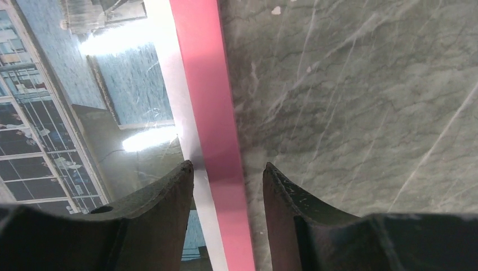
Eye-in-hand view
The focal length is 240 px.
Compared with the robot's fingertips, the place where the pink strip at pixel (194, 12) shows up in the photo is higher.
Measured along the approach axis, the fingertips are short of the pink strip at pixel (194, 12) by 2.9 centimetres.
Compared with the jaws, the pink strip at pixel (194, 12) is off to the left.
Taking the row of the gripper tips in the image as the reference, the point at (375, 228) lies below it.
